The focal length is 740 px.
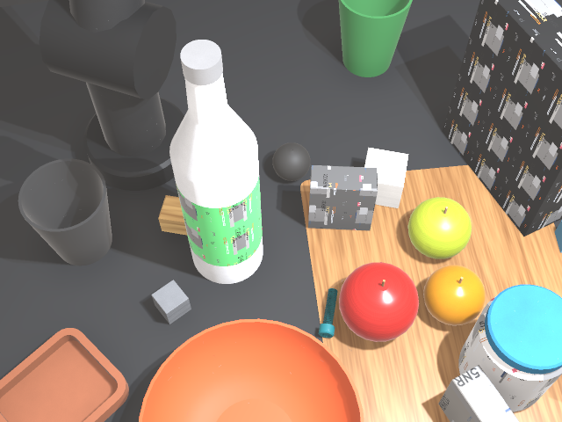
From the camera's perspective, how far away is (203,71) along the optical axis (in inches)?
21.07

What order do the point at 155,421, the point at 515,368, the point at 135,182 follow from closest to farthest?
the point at 515,368 → the point at 155,421 → the point at 135,182

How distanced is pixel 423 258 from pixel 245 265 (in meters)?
0.19

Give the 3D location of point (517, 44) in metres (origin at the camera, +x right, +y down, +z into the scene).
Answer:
(0.218, -0.153, 0.681)

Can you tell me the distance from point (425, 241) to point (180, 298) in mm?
254

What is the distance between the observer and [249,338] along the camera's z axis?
0.70 m

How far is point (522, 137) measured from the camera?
2.406ft

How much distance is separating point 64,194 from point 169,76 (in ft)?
0.76

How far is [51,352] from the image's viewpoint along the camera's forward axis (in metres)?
0.73

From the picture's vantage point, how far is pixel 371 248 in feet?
2.62

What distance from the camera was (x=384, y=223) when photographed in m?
0.81

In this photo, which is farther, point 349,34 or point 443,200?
point 349,34

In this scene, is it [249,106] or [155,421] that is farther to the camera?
[249,106]

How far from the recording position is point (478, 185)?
0.84m

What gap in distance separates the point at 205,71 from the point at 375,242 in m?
0.34

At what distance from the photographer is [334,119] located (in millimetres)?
892

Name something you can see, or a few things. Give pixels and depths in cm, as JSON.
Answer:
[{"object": "cup", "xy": [68, 206], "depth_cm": 79.4}]

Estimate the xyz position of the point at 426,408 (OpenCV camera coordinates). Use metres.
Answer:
(0.139, 0.188, 0.706)
